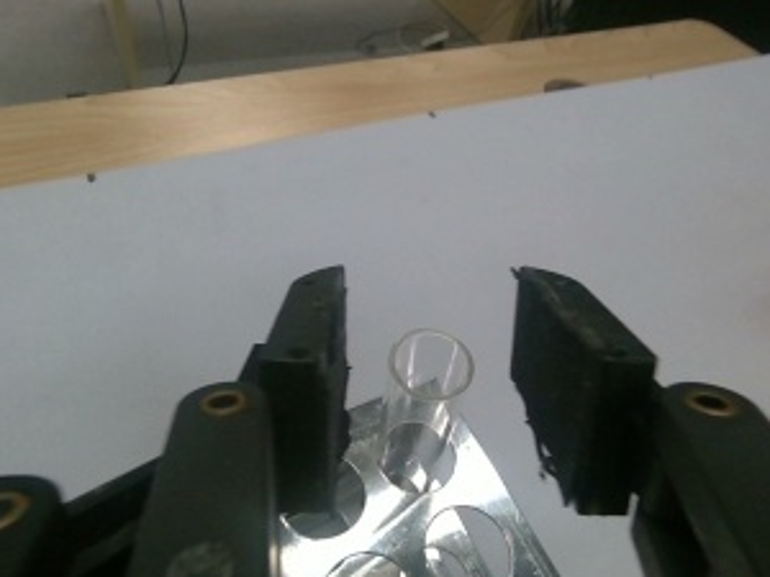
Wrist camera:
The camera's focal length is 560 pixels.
the test tube at column 429, row 355 z distance from camera: 10 centimeters.
